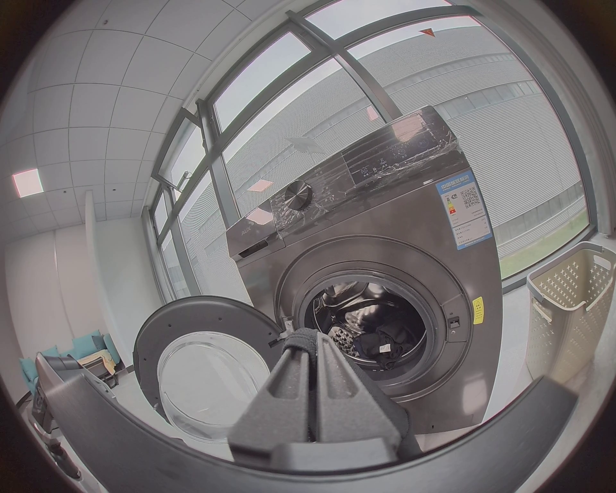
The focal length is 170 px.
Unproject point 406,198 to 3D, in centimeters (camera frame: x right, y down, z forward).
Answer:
(15.4, -7.5, 23.5)

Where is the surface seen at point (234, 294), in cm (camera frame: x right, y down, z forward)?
(-87.8, 57.1, 182.4)

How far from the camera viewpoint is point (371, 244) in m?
0.284

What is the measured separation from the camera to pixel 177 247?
2197 mm

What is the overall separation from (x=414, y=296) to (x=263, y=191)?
1.390 m

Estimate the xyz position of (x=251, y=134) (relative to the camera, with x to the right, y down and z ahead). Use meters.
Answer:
(-0.538, -1.056, 1.338)

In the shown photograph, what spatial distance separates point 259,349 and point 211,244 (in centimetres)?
186.1

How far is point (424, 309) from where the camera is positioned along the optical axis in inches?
9.93

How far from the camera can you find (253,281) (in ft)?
1.487

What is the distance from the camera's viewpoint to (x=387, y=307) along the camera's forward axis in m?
0.571

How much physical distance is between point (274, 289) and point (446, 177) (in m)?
0.434

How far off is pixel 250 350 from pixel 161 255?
3.930 metres

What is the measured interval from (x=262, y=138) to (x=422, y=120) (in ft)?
4.815

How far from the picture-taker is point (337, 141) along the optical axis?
3.384 ft

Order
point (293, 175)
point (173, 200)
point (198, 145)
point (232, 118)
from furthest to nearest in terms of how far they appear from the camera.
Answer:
point (173, 200), point (198, 145), point (232, 118), point (293, 175)

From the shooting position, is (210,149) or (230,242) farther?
(210,149)

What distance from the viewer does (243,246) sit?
428 millimetres

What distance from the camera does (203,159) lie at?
1.599m

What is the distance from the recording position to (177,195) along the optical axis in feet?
7.213

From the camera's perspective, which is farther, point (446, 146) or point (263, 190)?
point (263, 190)

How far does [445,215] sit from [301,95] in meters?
1.470

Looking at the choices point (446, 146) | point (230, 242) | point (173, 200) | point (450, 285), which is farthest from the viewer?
point (173, 200)

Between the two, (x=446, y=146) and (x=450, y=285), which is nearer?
(x=446, y=146)
